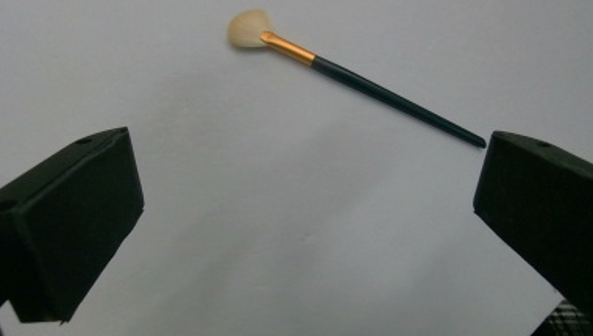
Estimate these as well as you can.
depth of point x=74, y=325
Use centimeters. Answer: 14.9 cm
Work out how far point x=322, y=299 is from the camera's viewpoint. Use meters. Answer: 0.160 m
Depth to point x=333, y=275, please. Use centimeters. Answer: 16.5 cm
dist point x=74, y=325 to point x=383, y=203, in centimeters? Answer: 15.8 cm
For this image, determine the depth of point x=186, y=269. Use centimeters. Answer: 16.0 cm
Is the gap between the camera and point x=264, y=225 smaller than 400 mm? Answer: Yes
